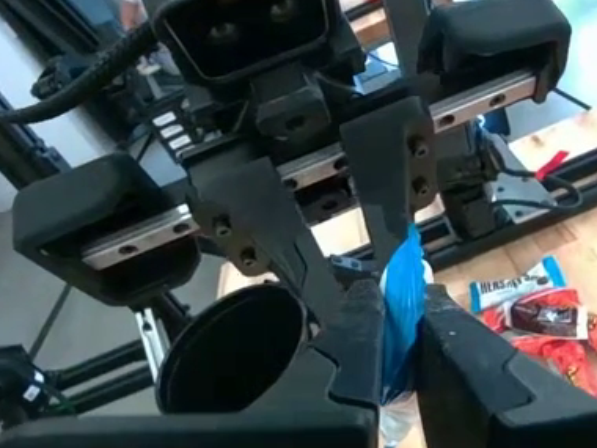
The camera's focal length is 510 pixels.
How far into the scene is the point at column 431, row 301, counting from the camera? 9.2 cm.
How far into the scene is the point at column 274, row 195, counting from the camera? 15.8 cm.
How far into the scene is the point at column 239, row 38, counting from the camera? 15.4 cm.
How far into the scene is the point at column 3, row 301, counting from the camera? 325.9 cm.
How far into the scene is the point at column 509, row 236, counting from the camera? 53.4 cm.
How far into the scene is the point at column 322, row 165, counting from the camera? 17.7 cm.
